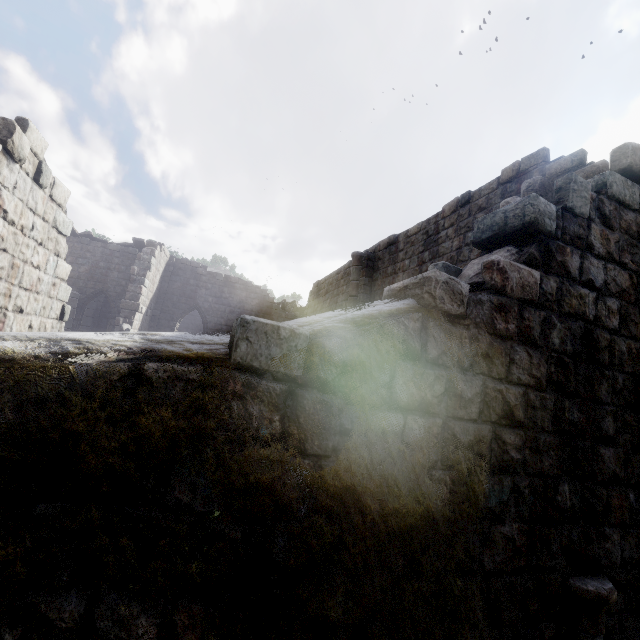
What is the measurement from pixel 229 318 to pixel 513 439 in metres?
19.9

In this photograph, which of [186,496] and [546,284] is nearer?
[186,496]

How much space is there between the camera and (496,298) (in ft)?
10.3

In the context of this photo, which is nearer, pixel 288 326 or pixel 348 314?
pixel 288 326

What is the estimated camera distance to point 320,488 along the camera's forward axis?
7.55 feet

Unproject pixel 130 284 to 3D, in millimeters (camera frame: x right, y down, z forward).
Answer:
(-8855, -1659, 14953)

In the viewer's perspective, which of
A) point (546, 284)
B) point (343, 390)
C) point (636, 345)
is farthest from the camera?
point (636, 345)

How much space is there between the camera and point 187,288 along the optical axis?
20484mm

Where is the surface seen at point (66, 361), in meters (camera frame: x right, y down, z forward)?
(-1.54, 0.25, 1.95)

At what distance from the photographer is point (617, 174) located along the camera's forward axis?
12.8 ft

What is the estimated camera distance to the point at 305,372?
7.76ft

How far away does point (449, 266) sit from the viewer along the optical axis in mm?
3576

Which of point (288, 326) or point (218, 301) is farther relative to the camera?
point (218, 301)

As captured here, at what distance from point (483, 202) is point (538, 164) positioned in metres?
1.44

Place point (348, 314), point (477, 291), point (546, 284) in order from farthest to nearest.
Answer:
point (546, 284) > point (477, 291) > point (348, 314)

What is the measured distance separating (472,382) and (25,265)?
6.98 metres

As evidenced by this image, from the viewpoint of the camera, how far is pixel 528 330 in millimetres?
3256

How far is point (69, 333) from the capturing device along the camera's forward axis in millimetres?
2170

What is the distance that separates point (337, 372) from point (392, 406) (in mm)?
549

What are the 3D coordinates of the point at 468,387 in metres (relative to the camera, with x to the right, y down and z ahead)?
(1.35, 0.61, 2.90)

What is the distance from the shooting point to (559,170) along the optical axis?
657 centimetres

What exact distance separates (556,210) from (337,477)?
3552mm

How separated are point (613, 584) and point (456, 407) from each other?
2793 mm
